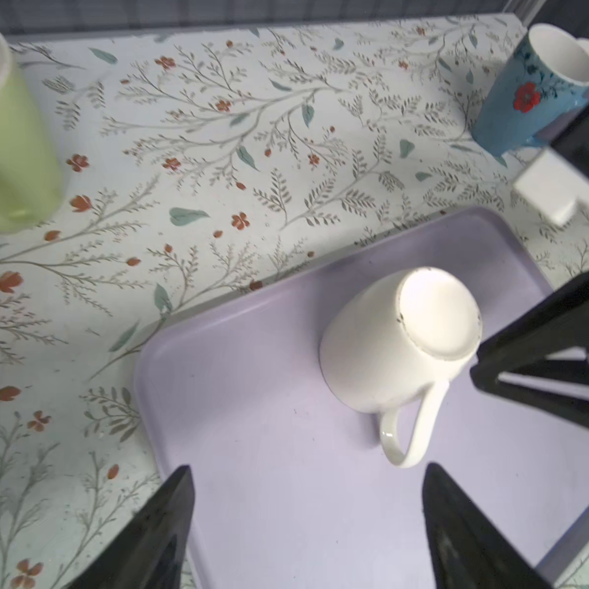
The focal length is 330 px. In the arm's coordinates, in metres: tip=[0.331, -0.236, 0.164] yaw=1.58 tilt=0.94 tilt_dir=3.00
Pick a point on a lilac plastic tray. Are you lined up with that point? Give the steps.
Lilac plastic tray: at (308, 514)
Spot straight below the gripper: (259, 476)
Error right in the picture ≈ 0.034 m
Error up in the picture ≈ -0.021 m
Picture right, in the arm's axes = (cos(yaw), sin(yaw)) = (cos(1.58), sin(1.58)) = (-0.009, 1.000)
Picture up, in the arm's axes = (-sin(yaw), cos(yaw)) = (-1.000, -0.009)
Move = error right · picture right + error up · picture up = 0.034 · (-0.009, 1.000) + (-0.021) · (-1.000, -0.009) = (0.021, 0.034) m
New position = tip + move = (0.331, -0.236) + (0.021, 0.034) = (0.352, -0.202) m
Distance to move = √(0.021² + 0.034²) = 0.040 m
Lined up (within 0.02 m)? 0.040 ≥ 0.02, so no
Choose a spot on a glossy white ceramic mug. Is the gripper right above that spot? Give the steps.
Glossy white ceramic mug: at (400, 340)
Spot straight below the gripper: (259, 476)
Error right in the picture ≈ 0.063 m
Error up in the picture ≈ 0.061 m
Picture right, in the arm's axes = (cos(yaw), sin(yaw)) = (cos(1.58), sin(1.58)) = (-0.009, 1.000)
Picture up, in the arm's axes = (-sin(yaw), cos(yaw)) = (-1.000, -0.009)
Move = error right · picture right + error up · picture up = 0.063 · (-0.009, 1.000) + 0.061 · (-1.000, -0.009) = (-0.062, 0.062) m
New position = tip + move = (0.331, -0.236) + (-0.062, 0.062) = (0.269, -0.174) m
Distance to move = √((-0.062)² + 0.062²) = 0.088 m
Lined up (within 0.02 m)? 0.088 ≥ 0.02, so no
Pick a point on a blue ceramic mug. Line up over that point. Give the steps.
Blue ceramic mug: at (544, 80)
Spot straight below the gripper: (259, 476)
Error right in the picture ≈ 0.253 m
Error up in the picture ≈ 0.327 m
Picture right, in the arm's axes = (cos(yaw), sin(yaw)) = (cos(1.58), sin(1.58)) = (-0.009, 1.000)
Picture up, in the arm's axes = (-sin(yaw), cos(yaw)) = (-1.000, -0.009)
Move = error right · picture right + error up · picture up = 0.253 · (-0.009, 1.000) + 0.327 · (-1.000, -0.009) = (-0.329, 0.250) m
New position = tip + move = (0.331, -0.236) + (-0.329, 0.250) = (0.002, 0.014) m
Distance to move = √((-0.329)² + 0.250²) = 0.413 m
Lined up already (within 0.02 m)? 0.413 ≥ 0.02, so no
